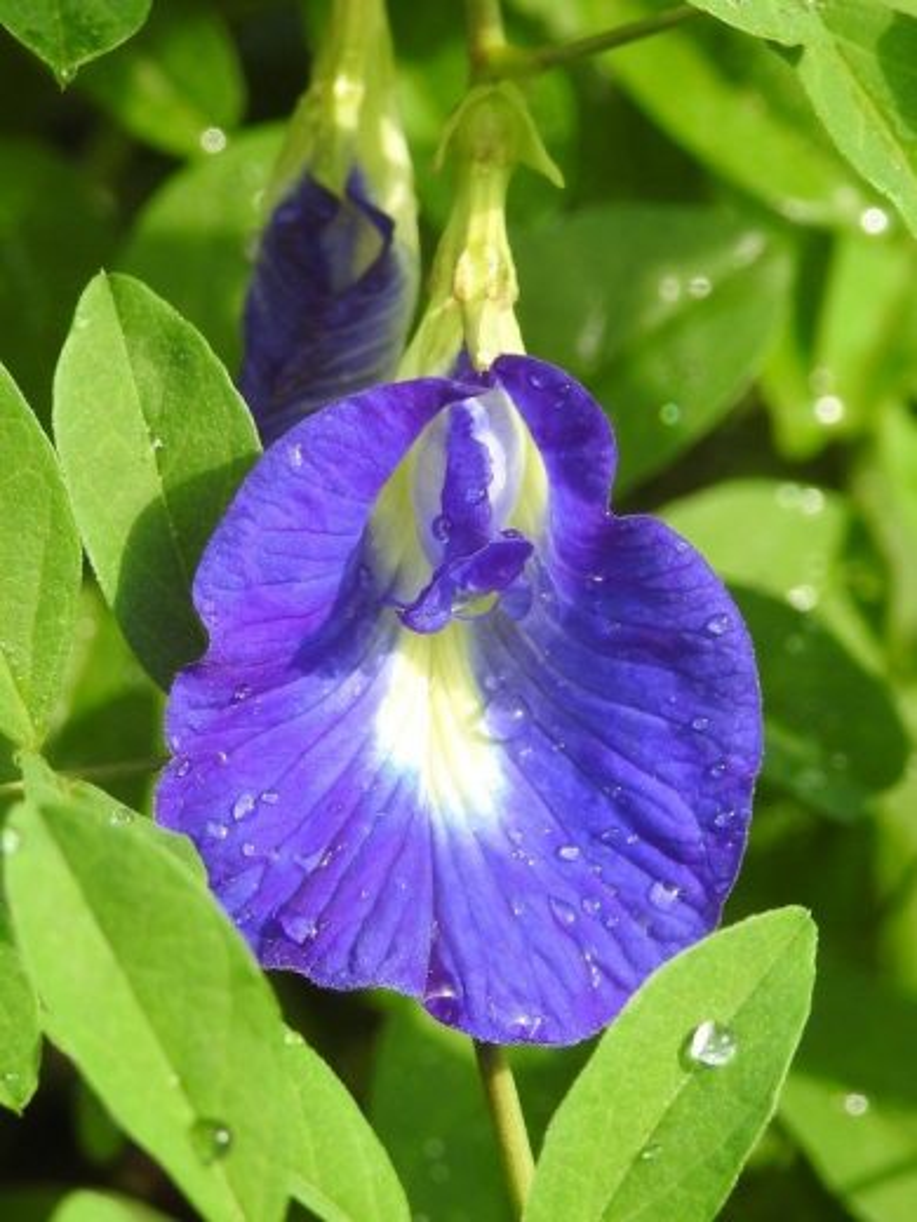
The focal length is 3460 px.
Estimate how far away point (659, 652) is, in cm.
23.9
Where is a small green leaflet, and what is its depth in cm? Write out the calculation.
Location: (149, 459)
Edges: (130, 280), (168, 680)
Apparent size = sqrt((168 - 130)**2 + (680 - 280)**2) = 402 px
True size ~ 2.8 cm
Distance = focal length * true size / apparent size = 3460 * 2.8 / 402 = 24.1 cm
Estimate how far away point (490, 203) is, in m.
0.259
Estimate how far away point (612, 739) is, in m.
0.243
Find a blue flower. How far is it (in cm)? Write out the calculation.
Location: (464, 710)
Edges: (384, 386), (544, 1039)
Apparent size = sqrt((544 - 384)**2 + (1039 - 386)**2) = 672 px
True size ~ 4.7 cm
Distance = focal length * true size / apparent size = 3460 * 4.7 / 672 = 24.2 cm
